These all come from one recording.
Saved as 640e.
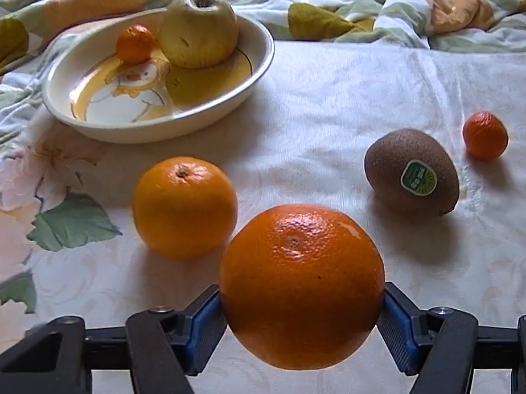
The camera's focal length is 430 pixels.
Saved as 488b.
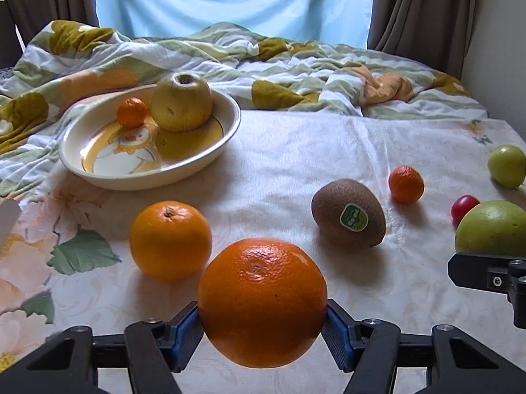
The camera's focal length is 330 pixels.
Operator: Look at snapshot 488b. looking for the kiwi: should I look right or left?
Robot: right
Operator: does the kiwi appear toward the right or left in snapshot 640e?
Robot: right
